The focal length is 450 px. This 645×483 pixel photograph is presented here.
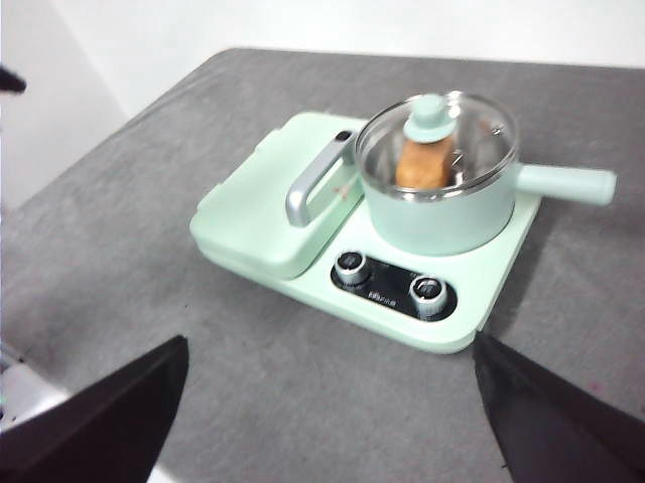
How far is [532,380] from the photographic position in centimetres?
9.3

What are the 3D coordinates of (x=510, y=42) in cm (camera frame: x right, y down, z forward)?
(29.7, -32.7, 75.6)

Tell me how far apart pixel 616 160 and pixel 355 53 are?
0.55m

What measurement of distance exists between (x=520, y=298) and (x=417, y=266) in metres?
0.11

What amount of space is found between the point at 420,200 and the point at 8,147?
4.780 feet

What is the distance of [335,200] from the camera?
513 mm

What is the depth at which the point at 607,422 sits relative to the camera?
0.08m

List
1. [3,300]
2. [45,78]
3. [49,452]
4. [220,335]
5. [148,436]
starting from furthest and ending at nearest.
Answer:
[45,78] → [3,300] → [220,335] → [148,436] → [49,452]

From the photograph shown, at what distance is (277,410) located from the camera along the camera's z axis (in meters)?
0.45

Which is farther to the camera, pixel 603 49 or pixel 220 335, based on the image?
pixel 603 49

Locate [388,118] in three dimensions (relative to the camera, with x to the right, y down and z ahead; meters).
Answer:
(0.063, -0.133, 0.494)

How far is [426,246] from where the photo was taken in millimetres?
456

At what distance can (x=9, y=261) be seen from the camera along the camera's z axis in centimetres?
73.5

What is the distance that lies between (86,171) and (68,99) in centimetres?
80.0

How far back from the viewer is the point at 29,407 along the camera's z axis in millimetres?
535

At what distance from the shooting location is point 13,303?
0.66 metres

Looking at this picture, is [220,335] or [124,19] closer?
[220,335]

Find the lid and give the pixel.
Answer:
(436, 140)
